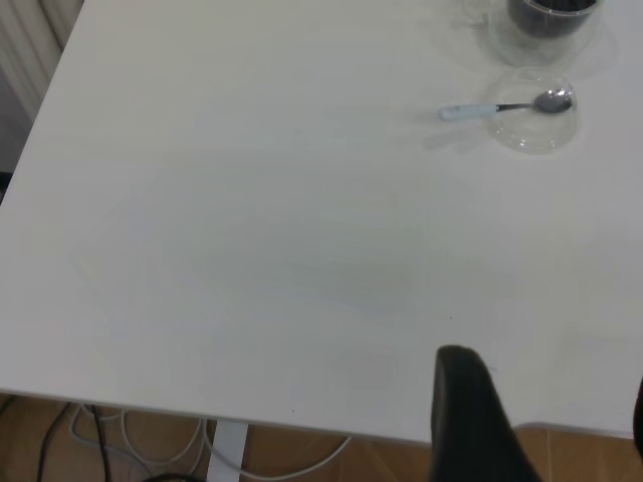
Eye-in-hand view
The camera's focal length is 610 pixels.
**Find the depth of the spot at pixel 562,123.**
22.4 inches

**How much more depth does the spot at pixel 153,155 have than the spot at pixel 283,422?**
3.8 inches

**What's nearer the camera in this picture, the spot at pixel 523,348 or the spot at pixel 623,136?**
The spot at pixel 523,348

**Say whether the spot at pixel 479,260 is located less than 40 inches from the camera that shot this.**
Yes

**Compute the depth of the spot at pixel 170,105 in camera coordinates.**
22.5 inches

